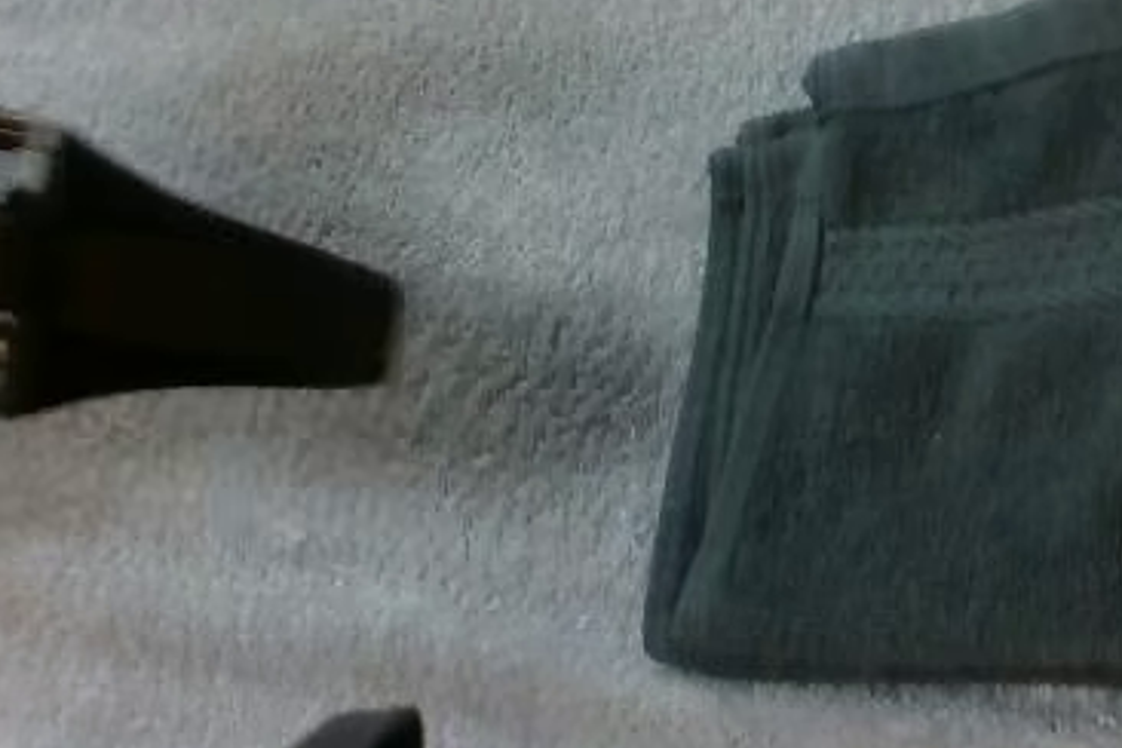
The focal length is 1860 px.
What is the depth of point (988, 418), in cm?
35.5
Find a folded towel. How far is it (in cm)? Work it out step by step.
Pixel: (1013, 387)
Edge pixels: (980, 16), (980, 682)
Span in the image = 682 - 16 = 666 px
Real span ≈ 13.5 cm
Depth = focal length · real span / span in the image = 1860 · 13.5 / 666 = 37.7 cm
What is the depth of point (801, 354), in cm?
38.1
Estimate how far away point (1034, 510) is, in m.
0.344
